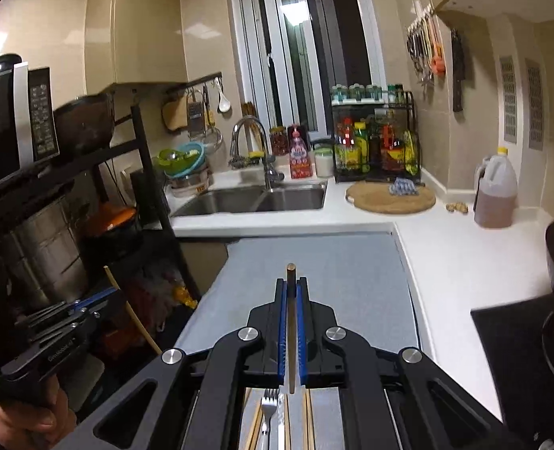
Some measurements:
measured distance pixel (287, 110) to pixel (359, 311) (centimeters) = 114.6
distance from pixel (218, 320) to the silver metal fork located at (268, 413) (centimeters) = 25.9
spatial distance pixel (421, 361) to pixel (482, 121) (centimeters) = 88.8
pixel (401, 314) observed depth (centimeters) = 43.2
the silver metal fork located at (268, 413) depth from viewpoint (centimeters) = 30.6
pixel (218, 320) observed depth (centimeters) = 52.2
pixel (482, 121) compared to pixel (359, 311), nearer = pixel (359, 311)
